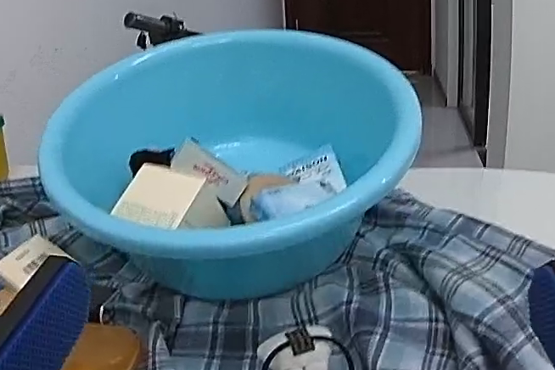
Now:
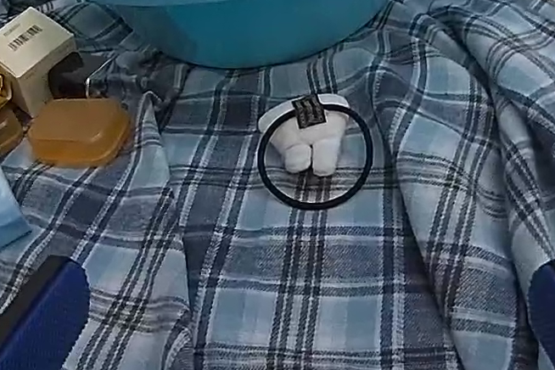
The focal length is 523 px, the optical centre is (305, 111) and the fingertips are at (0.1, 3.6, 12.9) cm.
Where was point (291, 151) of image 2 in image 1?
out of view
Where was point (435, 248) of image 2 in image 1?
out of view
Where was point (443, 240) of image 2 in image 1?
out of view
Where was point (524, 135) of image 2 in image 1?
[475, 346]
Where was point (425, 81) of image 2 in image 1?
[391, 309]
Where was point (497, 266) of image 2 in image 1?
out of view
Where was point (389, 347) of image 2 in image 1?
out of view
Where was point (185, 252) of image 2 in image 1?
out of view
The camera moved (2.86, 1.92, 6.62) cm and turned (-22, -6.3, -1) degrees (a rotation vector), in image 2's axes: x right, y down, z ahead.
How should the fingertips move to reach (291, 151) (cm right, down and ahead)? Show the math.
Match in image 1: out of view, so can't triangulate
Estimated depth ~ 24.9 cm
Right of the camera = (x - centre x) * depth / focal length = (291 - 305) * 24.9 / 523 = -0.7 cm
Down from the camera = (y - centre y) * depth / focal length = (151 - 111) * 24.9 / 523 = 1.9 cm
Offset = (right, down, depth) - fingertips = (-0.7, 1.9, 24.9) - (0.1, 3.6, 12.9) = (-0.8, -1.7, 12.0) cm
Would the fingertips close on that exact spot? no
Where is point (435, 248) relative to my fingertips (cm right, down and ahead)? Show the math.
Match in image 1: out of view, so can't triangulate
Estimated depth ~ 20.3 cm
Right of the camera ~ 5.3 cm
Down from the camera ~ 5.6 cm
Offset = (right, down, depth) - fingertips = (5.3, 5.6, 20.3) - (0.1, 3.6, 12.9) = (5.2, 2.0, 7.4) cm
Would the fingertips close on that exact spot? no
